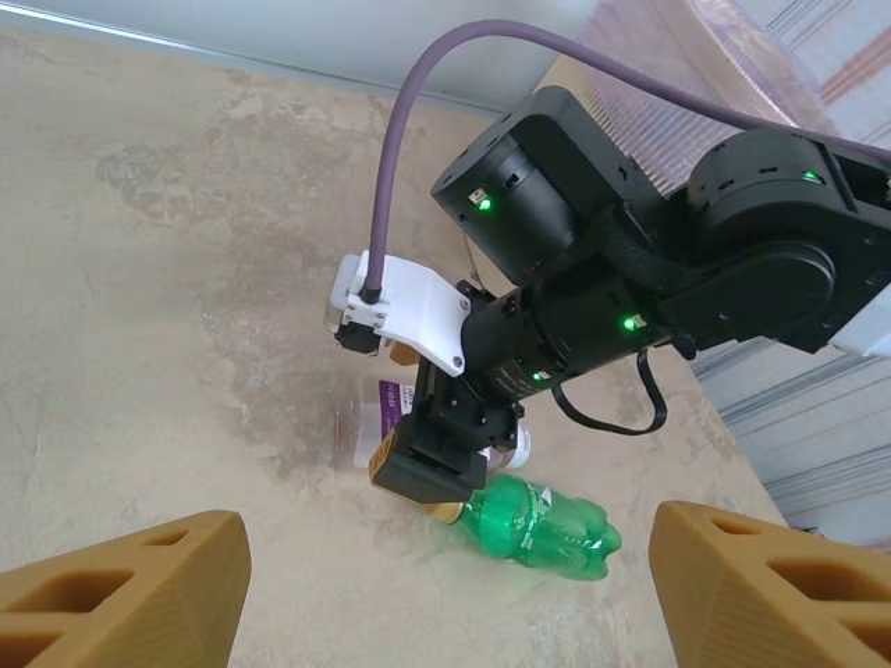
Q1. How much more forward travel do the fingers need to be level with the green bottle?
A1. 21.4 centimeters

Q2. Camera view: the green bottle left or right of the gripper?
A2. right

